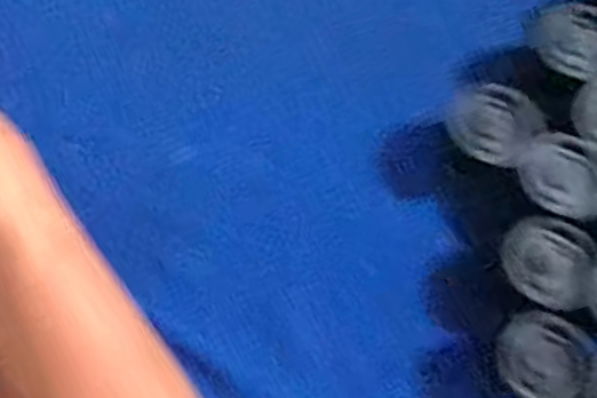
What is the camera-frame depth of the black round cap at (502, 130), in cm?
33.1
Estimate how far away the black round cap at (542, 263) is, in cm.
31.0
